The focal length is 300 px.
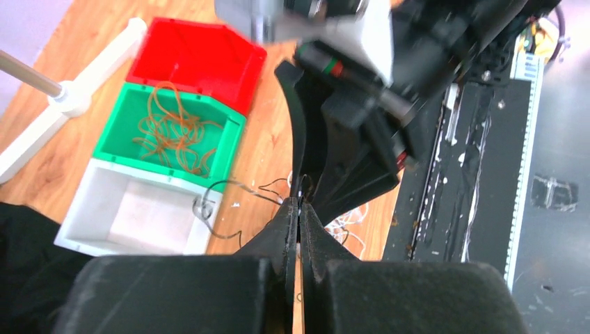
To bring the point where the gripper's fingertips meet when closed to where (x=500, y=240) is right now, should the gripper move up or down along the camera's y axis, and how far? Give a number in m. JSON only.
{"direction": "down", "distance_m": 0.077}

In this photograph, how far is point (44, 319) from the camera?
0.399 meters

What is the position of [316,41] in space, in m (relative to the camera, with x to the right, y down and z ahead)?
(0.008, -0.065, 0.150)

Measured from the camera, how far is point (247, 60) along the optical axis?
507mm

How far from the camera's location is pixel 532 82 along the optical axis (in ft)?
1.513

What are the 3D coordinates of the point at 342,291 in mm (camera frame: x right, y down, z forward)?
(5, 13, 33)

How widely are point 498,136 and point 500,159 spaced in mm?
36

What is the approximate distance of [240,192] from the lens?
0.460 m

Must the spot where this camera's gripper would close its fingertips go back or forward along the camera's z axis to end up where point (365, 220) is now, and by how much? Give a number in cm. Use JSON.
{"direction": "forward", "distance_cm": 28.2}

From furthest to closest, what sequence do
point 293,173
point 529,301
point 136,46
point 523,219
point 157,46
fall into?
point 136,46, point 157,46, point 523,219, point 529,301, point 293,173

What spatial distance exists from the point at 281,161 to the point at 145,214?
0.226m

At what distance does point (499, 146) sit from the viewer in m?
0.438

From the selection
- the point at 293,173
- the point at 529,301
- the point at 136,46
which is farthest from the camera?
the point at 136,46

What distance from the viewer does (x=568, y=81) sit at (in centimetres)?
45.7

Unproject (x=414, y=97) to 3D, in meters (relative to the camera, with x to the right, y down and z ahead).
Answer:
(0.051, -0.032, 0.133)

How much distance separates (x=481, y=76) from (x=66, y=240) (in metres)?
0.636

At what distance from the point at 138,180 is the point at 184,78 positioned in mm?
191

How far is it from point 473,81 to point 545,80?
0.353 feet

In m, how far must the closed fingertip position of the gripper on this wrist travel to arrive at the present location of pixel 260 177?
0.320

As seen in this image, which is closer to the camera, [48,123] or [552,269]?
[552,269]

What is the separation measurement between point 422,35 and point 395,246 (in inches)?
12.92

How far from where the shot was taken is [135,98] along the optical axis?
1.481 feet

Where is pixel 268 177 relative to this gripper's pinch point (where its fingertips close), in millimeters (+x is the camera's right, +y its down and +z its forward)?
(-47, -8, 313)

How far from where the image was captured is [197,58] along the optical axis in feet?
1.729

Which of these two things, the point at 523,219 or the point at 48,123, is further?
the point at 48,123

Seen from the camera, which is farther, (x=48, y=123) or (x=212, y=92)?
(x=48, y=123)

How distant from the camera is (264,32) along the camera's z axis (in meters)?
0.104
